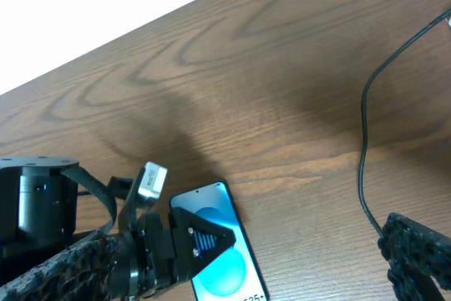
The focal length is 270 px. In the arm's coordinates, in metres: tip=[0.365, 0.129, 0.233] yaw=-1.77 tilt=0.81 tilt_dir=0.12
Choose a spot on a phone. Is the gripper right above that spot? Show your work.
Phone: at (228, 280)
Spot straight below the gripper: (302, 244)
Gap right in the picture ≈ -0.087 m
Gap up in the picture ≈ -0.042 m
Picture right, in the arm's axes = (cos(yaw), sin(yaw)) = (cos(-1.77), sin(-1.77)) = (-0.198, -0.980)
Picture up, in the arm's axes = (-sin(yaw), cos(yaw)) = (0.980, -0.198)
Move = gap right * picture right + gap up * picture up = -0.087 * (-0.198, -0.980) + (-0.042) * (0.980, -0.198) = (-0.024, 0.094) m
Target = tip + move = (0.365, 0.129) + (-0.024, 0.094) = (0.341, 0.223) m
Length of the move = sqrt((-0.024)^2 + 0.094^2) = 0.097 m
Lined up (within 0.02 m)? 0.097 >= 0.02, so no
